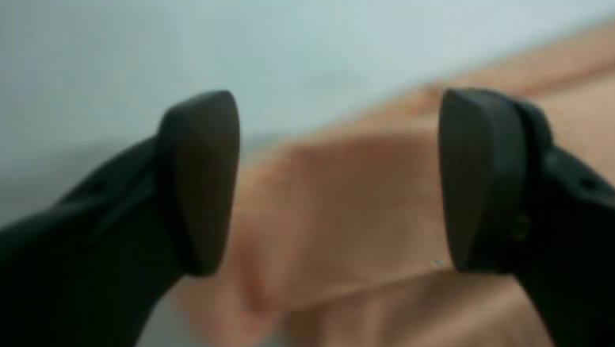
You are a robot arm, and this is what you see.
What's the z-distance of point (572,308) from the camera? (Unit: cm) approximately 7.3 centimeters
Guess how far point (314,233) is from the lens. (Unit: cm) approximately 17.9 centimeters
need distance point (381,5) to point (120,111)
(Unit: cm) approximately 14.0 centimeters
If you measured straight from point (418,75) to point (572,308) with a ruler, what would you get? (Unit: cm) approximately 12.1 centimeters
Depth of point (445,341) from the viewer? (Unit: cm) approximately 17.0 centimeters
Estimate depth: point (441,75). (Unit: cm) approximately 17.2 centimeters
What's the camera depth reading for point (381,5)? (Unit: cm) approximately 17.9 centimeters
